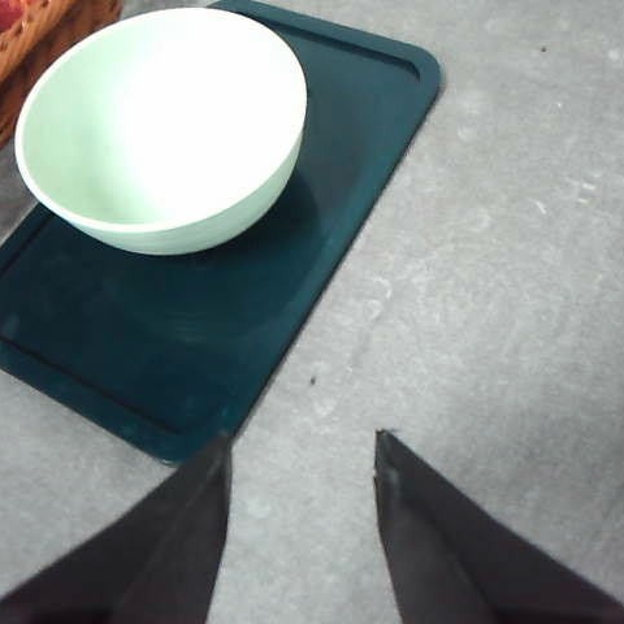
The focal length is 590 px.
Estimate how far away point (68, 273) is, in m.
0.304
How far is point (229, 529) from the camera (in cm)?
24.4
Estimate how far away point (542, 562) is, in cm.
7.6
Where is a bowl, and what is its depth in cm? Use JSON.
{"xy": [160, 124], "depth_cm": 32.1}
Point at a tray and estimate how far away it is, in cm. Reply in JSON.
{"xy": [134, 352], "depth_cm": 27.9}
